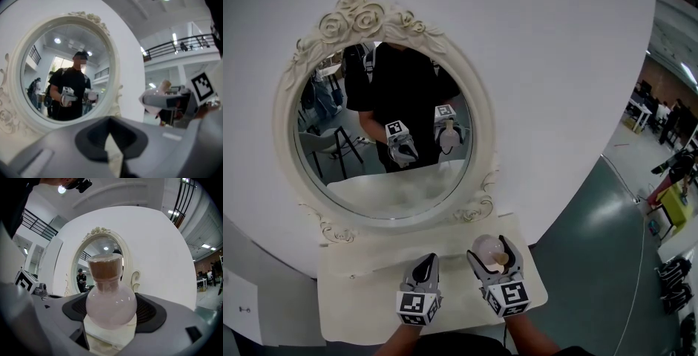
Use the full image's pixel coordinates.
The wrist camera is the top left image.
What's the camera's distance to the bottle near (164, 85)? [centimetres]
14.1
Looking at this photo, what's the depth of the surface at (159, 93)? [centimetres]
14.0
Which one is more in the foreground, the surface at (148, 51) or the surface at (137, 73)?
surface at (137, 73)
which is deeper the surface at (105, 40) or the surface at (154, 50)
surface at (154, 50)
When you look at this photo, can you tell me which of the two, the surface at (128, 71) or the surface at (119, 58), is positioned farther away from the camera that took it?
surface at (128, 71)
